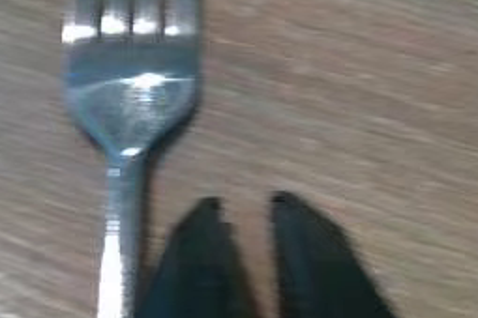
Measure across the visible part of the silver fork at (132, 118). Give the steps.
Real span ≈ 1.7 cm
Endpoints: (76, 120), (186, 117)
Apparent span = √((186 − 76)² + (120 − 117)²) = 110 px
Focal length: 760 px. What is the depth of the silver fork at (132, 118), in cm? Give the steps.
Depth = focal length × real span ÷ apparent span = 760 × 1.7 ÷ 110 = 11.7 cm
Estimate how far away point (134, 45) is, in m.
0.122
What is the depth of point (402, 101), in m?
0.116
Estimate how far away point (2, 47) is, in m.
0.126
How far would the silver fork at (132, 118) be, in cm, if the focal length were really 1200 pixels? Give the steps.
Depth = focal length × real span ÷ apparent span = 1200 × 1.7 ÷ 110 = 18.5 cm
